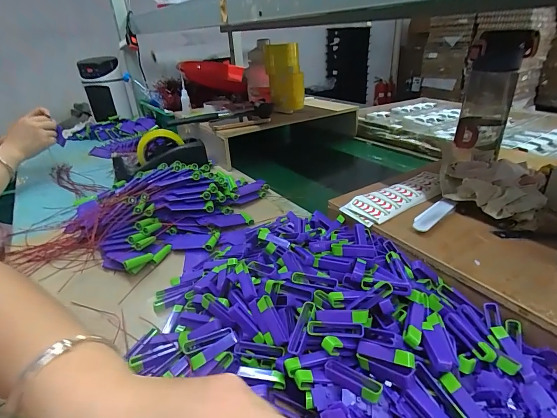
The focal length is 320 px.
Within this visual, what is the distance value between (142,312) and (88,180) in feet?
1.608

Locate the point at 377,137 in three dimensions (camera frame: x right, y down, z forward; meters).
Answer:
(0.282, -0.203, 0.904)

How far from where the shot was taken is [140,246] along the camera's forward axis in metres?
0.461

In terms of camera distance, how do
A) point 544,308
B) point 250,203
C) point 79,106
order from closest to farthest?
point 544,308 < point 250,203 < point 79,106

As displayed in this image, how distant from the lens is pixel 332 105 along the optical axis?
937mm

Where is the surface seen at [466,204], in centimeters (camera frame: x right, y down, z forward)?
(25.0, -0.6, 41.9)

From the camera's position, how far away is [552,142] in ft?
2.393

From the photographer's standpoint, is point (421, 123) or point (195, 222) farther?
point (421, 123)

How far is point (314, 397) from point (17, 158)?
75.4 centimetres

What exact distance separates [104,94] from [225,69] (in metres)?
0.439

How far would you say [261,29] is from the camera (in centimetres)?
104.6

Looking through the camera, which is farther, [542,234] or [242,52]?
[242,52]

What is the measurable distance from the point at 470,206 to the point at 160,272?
0.430 metres

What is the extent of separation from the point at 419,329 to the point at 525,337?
0.112 m

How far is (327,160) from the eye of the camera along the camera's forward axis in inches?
33.97

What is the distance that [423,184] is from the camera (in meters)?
0.478

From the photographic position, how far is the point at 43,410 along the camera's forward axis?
175 millimetres

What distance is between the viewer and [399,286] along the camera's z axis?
0.935 ft

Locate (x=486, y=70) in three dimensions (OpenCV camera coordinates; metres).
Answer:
(0.320, -0.212, 0.483)

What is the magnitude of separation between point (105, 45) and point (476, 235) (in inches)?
54.37

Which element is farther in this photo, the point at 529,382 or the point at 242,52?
the point at 242,52

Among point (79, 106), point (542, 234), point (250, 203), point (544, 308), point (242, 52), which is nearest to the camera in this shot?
point (544, 308)

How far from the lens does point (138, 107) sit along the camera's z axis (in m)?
1.136
